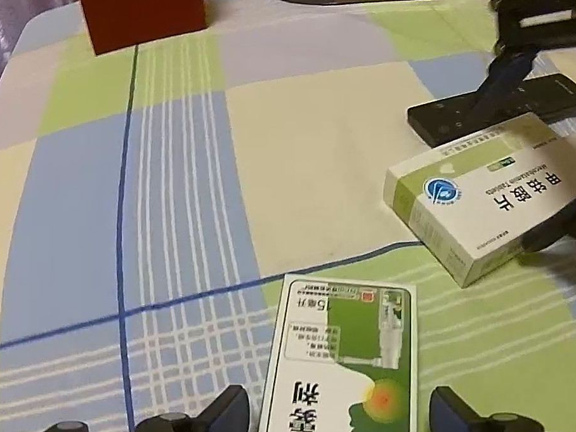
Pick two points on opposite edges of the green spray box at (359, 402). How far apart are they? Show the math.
True span ≈ 6.3 cm
Endpoints: (264, 399), (415, 405)
Span in the image = √((415 - 264)² + (405 - 399)²) = 151 px
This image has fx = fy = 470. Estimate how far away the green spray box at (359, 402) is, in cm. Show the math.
Distance = focal length · true span / span in the image = 470 · 6.3 / 151 = 19.6 cm
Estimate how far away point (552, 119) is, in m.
0.314
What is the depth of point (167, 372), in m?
0.198
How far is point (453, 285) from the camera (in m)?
0.229
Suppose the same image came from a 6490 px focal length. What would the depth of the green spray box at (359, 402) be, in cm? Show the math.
Distance = focal length · true span / span in the image = 6490 · 6.3 / 151 = 270.8 cm
